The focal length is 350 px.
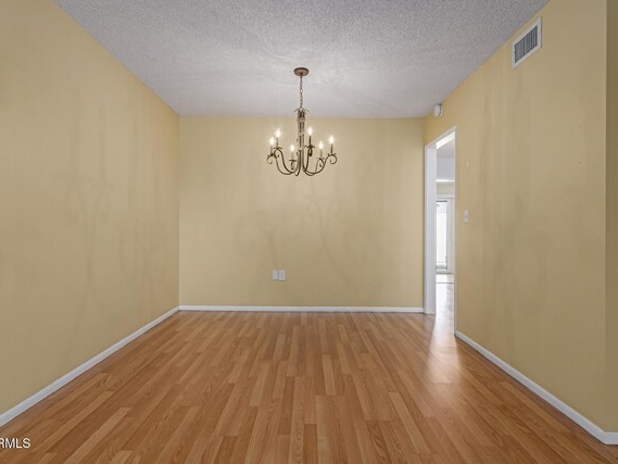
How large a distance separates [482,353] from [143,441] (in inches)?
112

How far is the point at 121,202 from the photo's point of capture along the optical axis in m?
3.28

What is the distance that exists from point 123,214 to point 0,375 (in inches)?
67.3

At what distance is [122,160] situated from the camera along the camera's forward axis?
10.9 feet

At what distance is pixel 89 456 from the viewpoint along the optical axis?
1.69m

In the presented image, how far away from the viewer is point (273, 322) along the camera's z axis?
4.30 m

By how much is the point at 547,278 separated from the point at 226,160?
394 centimetres

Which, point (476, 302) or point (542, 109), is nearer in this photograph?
point (542, 109)

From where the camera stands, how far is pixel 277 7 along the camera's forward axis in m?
2.43

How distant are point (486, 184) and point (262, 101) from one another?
8.74 ft

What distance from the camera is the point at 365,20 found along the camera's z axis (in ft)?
8.52

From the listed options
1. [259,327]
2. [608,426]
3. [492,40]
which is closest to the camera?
[608,426]

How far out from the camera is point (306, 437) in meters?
1.89

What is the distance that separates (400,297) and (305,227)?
1.64m

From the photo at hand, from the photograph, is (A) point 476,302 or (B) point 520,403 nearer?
(B) point 520,403

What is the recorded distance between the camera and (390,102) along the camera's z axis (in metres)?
4.29

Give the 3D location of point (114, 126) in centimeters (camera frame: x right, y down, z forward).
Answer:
(-179, -97, 316)

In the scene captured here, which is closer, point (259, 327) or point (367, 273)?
point (259, 327)

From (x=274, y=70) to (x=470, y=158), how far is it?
2144 mm

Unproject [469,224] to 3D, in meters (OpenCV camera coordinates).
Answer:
(1.63, -0.08, 3.59)

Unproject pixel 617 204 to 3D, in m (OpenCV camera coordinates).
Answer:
(1.67, -0.15, 1.93)

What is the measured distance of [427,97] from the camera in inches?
162

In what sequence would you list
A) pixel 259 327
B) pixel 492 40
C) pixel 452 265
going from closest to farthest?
1. pixel 492 40
2. pixel 259 327
3. pixel 452 265
